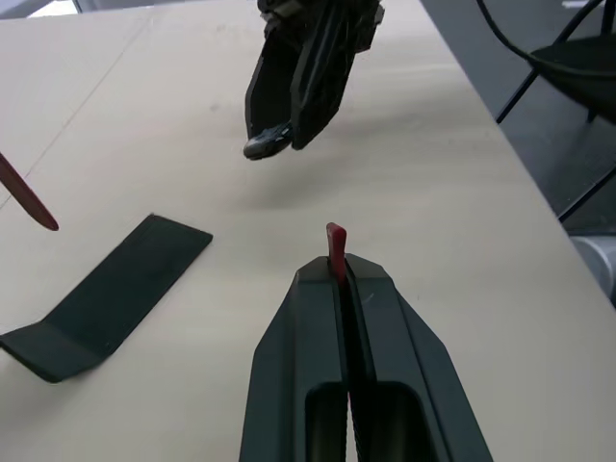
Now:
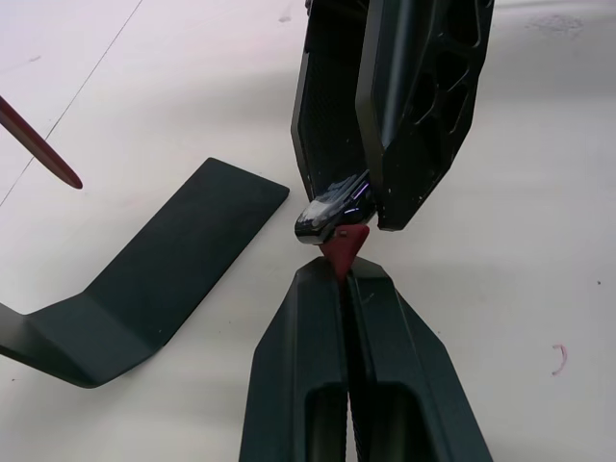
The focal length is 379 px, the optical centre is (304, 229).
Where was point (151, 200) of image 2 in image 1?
[101, 246]
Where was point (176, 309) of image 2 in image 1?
[121, 327]
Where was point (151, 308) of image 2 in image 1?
[100, 328]
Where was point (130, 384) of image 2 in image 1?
[81, 386]
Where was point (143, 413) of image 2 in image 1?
[92, 405]
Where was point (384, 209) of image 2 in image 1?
moved
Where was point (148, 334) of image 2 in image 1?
[97, 347]
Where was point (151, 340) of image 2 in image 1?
[100, 351]
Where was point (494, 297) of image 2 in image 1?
hidden
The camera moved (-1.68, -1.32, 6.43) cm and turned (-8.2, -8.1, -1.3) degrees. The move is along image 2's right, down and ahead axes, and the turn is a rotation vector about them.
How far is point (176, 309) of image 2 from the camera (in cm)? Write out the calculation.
Match in image 1: (121, 327)
Lens distortion: small
Without the rotation = (121, 327) rotated by (8.2, 8.1, 1.3) degrees = (185, 264)
Parallax in y = 264 - 309 = -45 px
Pixels from centre = 264 - 229 = 35 px
Depth = (focal length * move down - pixels from centre * move ahead) / parallax = (379 * (-1.32) - 35 * 6.43) / (-45) = (-500.28 - 225.05) / (-45) = -725.33 / (-45) = 16.1 cm
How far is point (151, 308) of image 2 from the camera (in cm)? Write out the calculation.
Match in image 1: (100, 328)
Lens distortion: small
Without the rotation = (100, 328) rotated by (8.2, 8.1, 1.3) degrees = (167, 264)
Parallax in y = 264 - 308 = -44 px
Pixels from centre = 264 - 229 = 35 px
Depth = (focal length * move down - pixels from centre * move ahead) / parallax = (379 * (-1.32) - 35 * 6.43) / (-44) = (-500.28 - 225.05) / (-44) = -725.33 / (-44) = 16.5 cm
